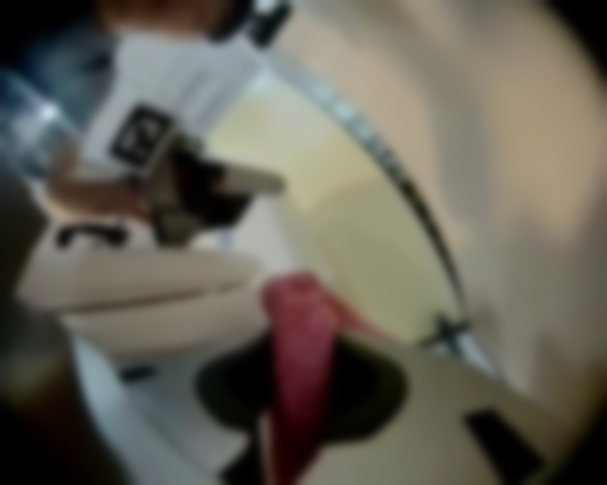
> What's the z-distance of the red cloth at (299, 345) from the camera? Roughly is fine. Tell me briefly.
Around 3 inches.
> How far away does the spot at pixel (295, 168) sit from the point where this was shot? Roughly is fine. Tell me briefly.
About 20 inches from the camera.
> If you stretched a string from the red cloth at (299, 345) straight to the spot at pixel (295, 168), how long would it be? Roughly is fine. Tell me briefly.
That's roughly 21 inches.
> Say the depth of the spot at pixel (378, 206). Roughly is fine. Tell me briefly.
I'd say 15 inches.
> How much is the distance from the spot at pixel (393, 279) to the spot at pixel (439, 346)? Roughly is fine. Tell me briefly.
It's about 9 inches.
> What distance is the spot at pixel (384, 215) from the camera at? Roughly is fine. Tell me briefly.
Its depth is about 15 inches.
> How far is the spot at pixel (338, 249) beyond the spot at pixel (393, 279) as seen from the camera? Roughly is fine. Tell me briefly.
Estimated 3 inches.
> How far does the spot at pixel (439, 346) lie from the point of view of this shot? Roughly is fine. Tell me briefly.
The camera is 11 inches from the spot at pixel (439, 346).
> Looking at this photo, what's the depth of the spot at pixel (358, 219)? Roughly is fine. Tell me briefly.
Roughly 16 inches.
